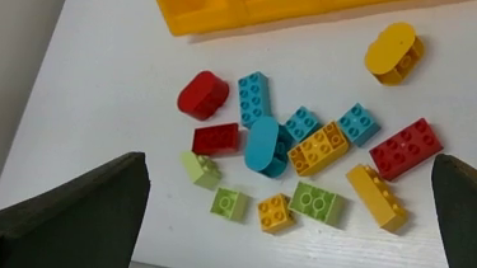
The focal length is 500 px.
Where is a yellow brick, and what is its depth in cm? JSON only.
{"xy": [370, 188], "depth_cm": 46.6}
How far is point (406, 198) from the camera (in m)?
0.477
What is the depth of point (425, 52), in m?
0.526
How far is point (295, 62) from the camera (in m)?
0.604
